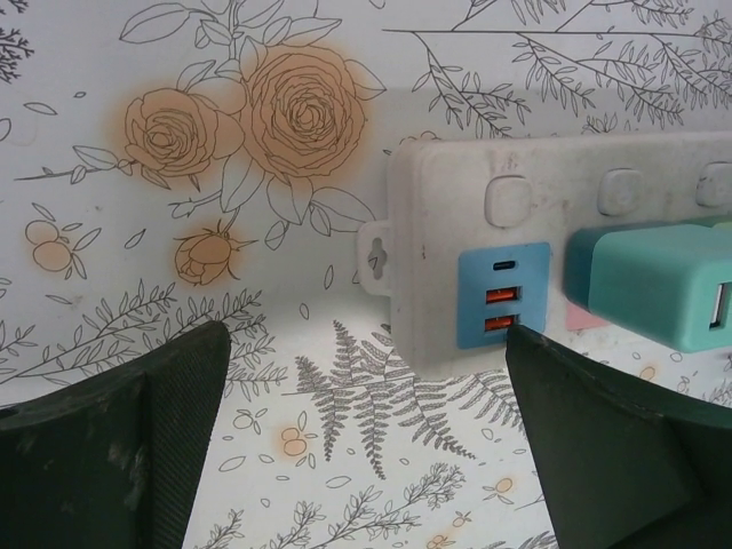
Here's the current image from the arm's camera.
If the robot picked up the teal plug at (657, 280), it would carry it to the white power strip by moving it to the left in the frame.
The answer for where the teal plug is vertically in the image relative to the white power strip is down.
